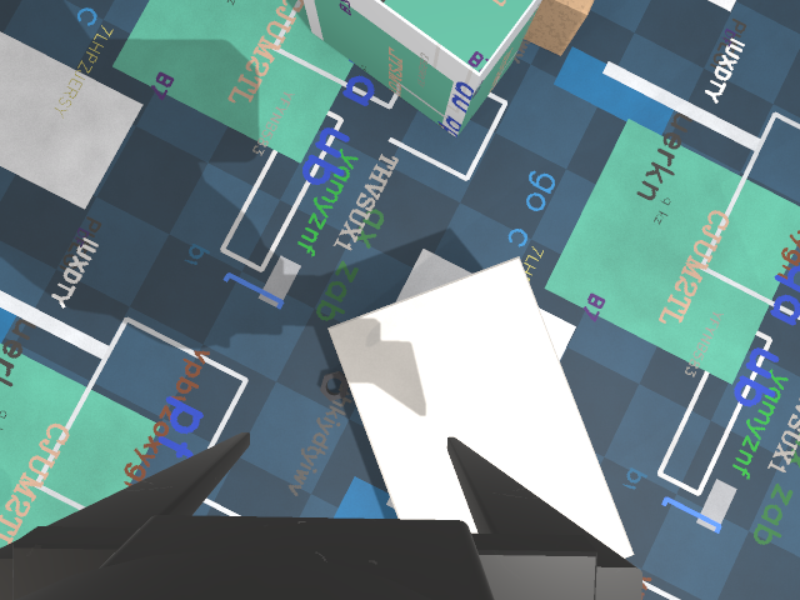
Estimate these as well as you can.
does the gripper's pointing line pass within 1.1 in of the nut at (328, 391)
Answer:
yes
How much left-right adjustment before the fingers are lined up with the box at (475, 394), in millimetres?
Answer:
Maybe 47 mm right.
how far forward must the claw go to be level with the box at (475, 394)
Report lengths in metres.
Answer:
Estimated 0.022 m.
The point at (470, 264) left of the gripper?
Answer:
no
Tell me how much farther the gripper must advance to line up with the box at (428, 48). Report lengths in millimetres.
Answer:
Still 36 mm.
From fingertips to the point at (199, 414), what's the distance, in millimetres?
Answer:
Around 118 mm, I'd say.
